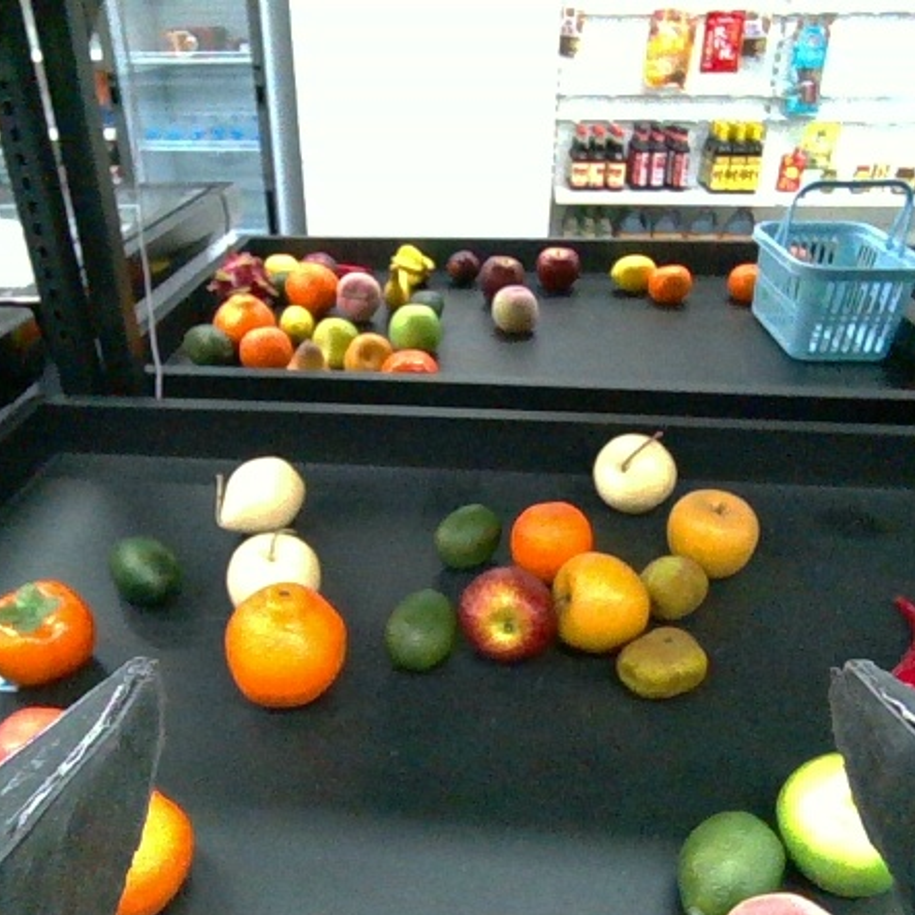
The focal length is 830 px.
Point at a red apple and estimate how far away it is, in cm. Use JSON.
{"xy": [509, 610], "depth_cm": 68.5}
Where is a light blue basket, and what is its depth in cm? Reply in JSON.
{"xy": [839, 279], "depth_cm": 118.7}
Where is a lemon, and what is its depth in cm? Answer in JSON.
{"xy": [633, 269], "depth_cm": 152.7}
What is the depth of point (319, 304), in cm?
142.9
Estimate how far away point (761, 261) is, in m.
1.360
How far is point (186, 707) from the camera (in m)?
0.665
